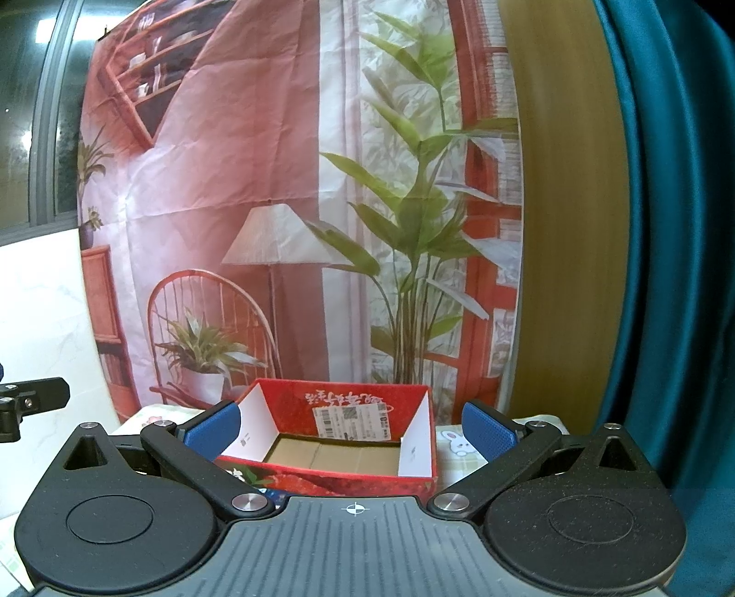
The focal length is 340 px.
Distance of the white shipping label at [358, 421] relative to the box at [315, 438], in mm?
94
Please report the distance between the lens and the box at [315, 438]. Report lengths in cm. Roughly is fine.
61
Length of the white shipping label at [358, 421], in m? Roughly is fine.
0.13
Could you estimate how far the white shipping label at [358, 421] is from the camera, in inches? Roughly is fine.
23
